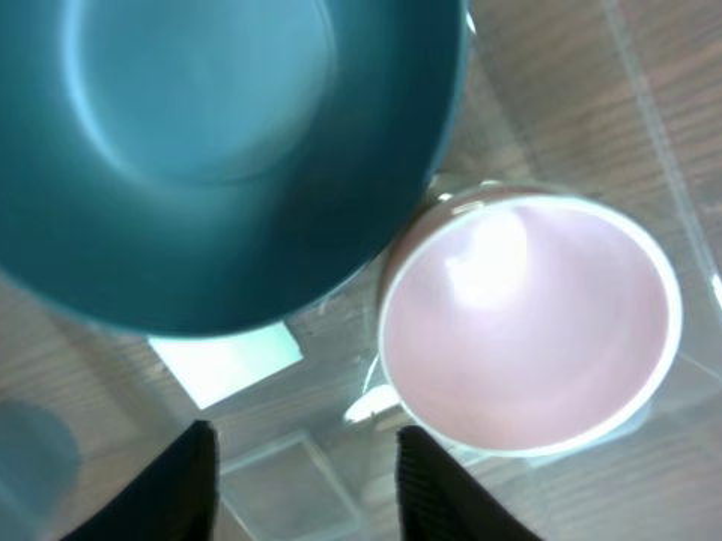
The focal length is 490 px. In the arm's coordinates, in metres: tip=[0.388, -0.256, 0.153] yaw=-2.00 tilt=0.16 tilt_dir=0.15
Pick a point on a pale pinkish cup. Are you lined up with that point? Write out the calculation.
Pale pinkish cup: pixel (548, 346)
Spot straight below the gripper: (338, 240)
Offset right in the image ≈ 0.072 m
Offset up in the image ≈ -0.010 m
Image right, in the arm's axes = (cos(yaw), sin(yaw)) = (cos(-2.00), sin(-2.00)) = (-0.416, -0.909)
Image up, in the arm's axes = (-sin(yaw), cos(yaw)) = (0.909, -0.416)
Move = offset right × image right + offset up × image up = 0.072 × (-0.416, -0.909) + (-0.010) × (0.909, -0.416) = (-0.039, -0.061) m
New position = tip + move = (0.388, -0.256) + (-0.039, -0.061) = (0.349, -0.317) m
Length of the move = √((-0.039)² + (-0.061)²) = 0.072 m
Lined up (within 0.02 m)? 0.072 ≥ 0.02, so no
